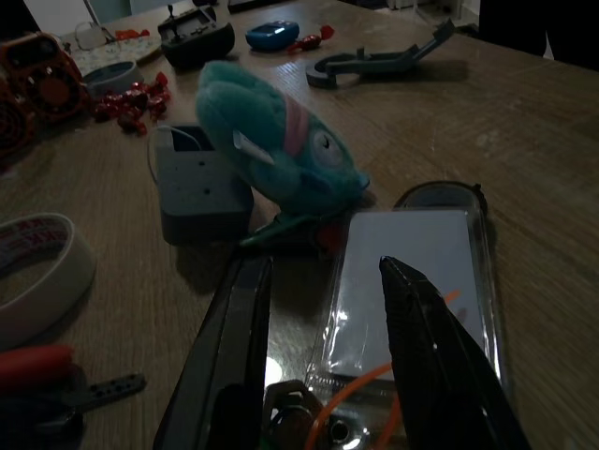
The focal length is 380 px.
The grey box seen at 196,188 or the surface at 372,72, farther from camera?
The surface at 372,72.
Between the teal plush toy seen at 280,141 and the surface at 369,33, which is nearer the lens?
The teal plush toy seen at 280,141.
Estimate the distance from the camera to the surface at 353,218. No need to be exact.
About 8 in.
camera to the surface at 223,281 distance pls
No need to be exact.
About 8 in.
